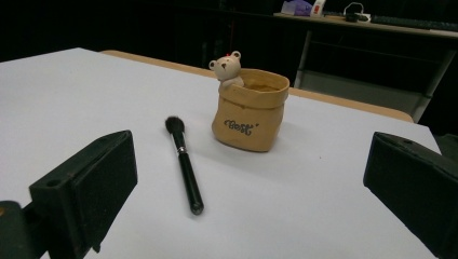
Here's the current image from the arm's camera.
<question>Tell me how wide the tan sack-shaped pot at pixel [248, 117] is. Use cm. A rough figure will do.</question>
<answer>7</answer>
